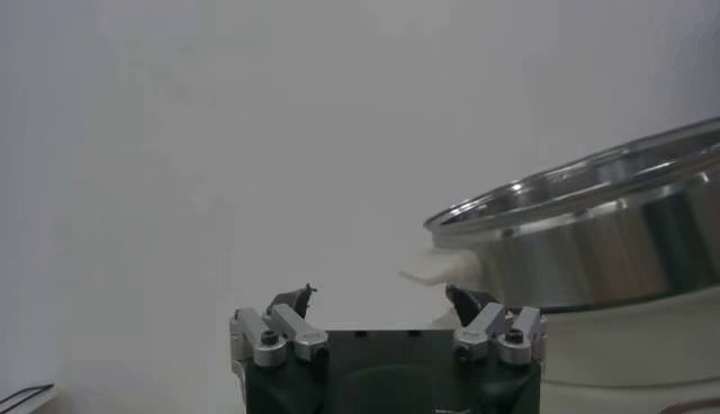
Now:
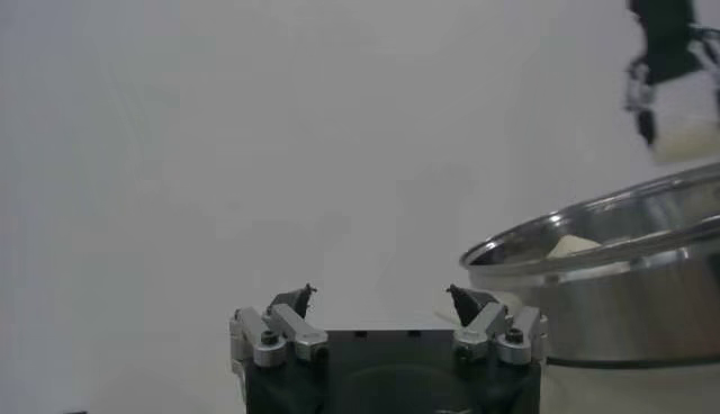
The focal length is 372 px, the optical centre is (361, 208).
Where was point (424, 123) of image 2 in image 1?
[394, 96]
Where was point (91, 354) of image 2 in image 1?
[55, 331]
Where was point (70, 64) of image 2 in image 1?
[15, 25]
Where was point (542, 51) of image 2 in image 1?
[509, 27]
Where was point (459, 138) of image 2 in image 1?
[428, 112]
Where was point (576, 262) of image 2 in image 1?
[528, 216]
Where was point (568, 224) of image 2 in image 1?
[529, 192]
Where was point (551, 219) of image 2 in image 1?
[513, 188]
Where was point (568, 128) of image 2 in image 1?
[532, 104]
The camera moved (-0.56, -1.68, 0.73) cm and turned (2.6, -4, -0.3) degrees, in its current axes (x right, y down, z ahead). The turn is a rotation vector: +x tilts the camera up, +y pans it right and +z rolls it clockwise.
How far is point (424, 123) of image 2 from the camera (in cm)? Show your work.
Same point in image 1: (394, 96)
Lens distortion: small
With the camera's turn undone = (394, 96) rotated by (-2.6, 4, 0.3) degrees = (420, 114)
Shift in y = 114 - 123 = -9 px, too small to triangulate
Depth by eye ≈ 62.2 cm
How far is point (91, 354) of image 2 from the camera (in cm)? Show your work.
Same point in image 1: (55, 331)
Lens distortion: small
With the camera's turn undone = (55, 331) rotated by (-2.6, 4, 0.3) degrees = (91, 341)
Shift in y = 341 - 354 = -13 px
Pixels from centre = 341 - 208 = 133 px
Depth = (focal length · move down - pixels from centre · move ahead) / shift = (372 · (-1.68) - 133 · 0.73) / (-13) = (-624.96 - 97.09) / (-13) = -722.05 / (-13) = 55.5 cm
